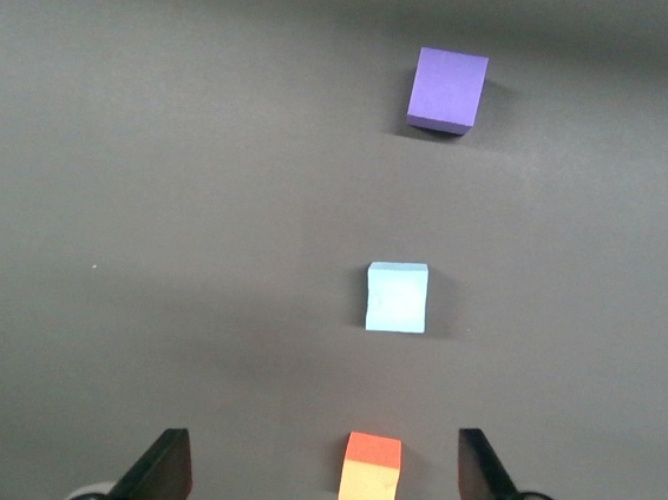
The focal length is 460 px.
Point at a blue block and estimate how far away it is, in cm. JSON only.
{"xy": [395, 282], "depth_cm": 47.1}
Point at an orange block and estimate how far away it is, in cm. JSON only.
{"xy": [372, 455], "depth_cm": 50.2}
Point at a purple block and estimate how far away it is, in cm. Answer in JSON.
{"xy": [449, 84], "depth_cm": 40.7}
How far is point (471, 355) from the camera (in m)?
0.507
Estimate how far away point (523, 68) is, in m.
0.449
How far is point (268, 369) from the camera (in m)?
0.541
